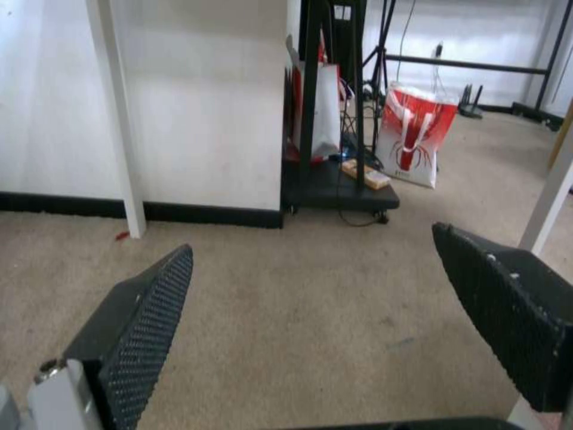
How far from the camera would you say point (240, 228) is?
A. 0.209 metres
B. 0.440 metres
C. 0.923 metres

C

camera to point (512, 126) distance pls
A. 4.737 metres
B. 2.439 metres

B

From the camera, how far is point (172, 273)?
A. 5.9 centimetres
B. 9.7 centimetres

B

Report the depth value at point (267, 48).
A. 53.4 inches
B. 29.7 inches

B

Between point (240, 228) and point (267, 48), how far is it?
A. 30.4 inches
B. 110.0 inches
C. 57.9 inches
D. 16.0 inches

D

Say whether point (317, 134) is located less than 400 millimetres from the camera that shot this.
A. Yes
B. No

B

